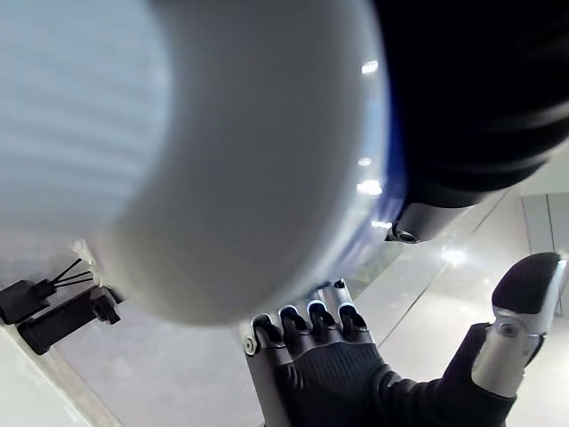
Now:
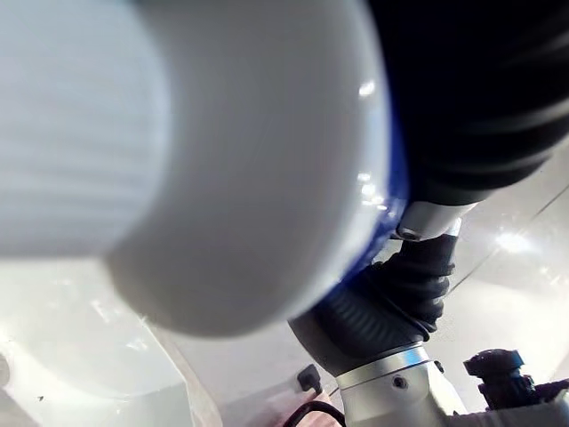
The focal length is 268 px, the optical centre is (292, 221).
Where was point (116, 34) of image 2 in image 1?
out of view
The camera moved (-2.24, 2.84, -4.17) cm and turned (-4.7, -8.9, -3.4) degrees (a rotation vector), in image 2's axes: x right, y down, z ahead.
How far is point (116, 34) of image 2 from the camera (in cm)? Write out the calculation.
Same point in image 1: out of view, so can't triangulate
Depth by eye ≈ 6.8 cm
